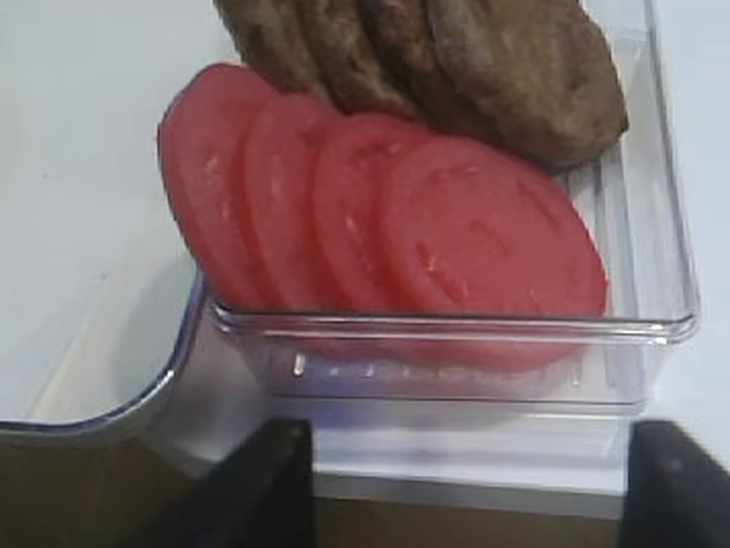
1. For the point at (716, 197) and the point at (426, 504), which is farther from the camera?
point at (716, 197)
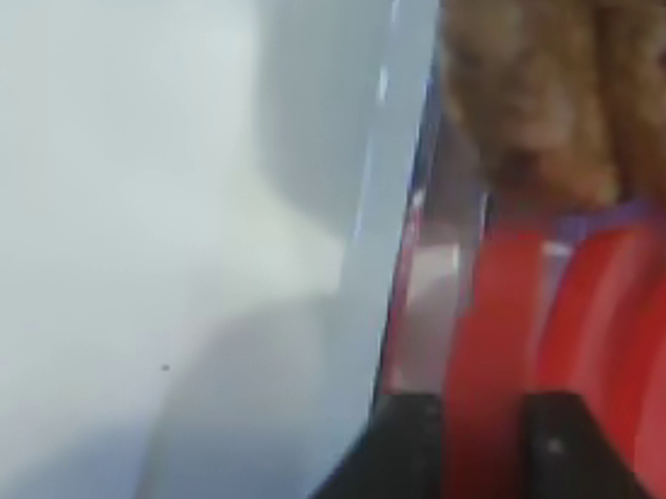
2. For the point at (483, 323) and the point at (253, 301), which is farther from the camera?
point at (253, 301)
